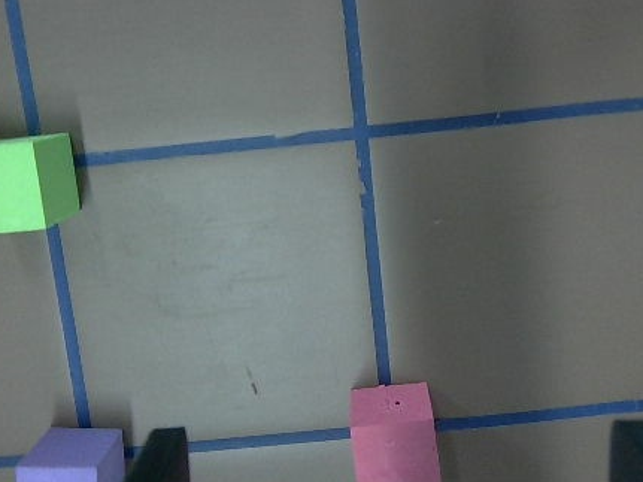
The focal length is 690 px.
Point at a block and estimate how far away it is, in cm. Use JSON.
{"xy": [11, 187], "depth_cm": 45.6}
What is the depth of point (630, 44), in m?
0.497
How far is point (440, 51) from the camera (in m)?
0.498
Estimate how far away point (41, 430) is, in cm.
55.1
